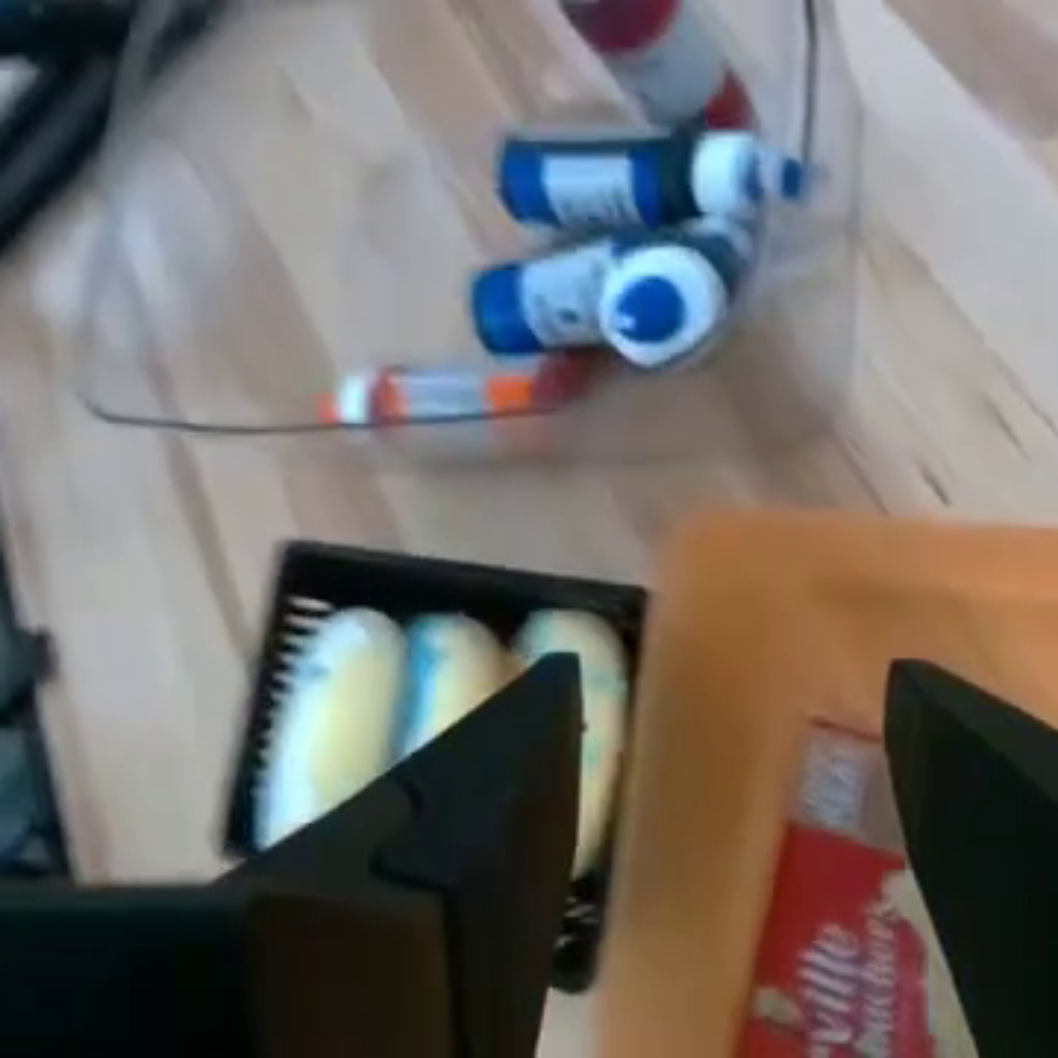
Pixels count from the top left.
**Should the red popcorn packet go down or up in the frame in order to reach the blue cap near (506,333)?
a: up b: down**
a: up

**Is it left or right that the red popcorn packet needs to move in order to be horizontally centred in the image?
a: left b: right**
a: left

**Is the small bottle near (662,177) less wide than 0.073 m?
a: Yes b: No**
a: Yes

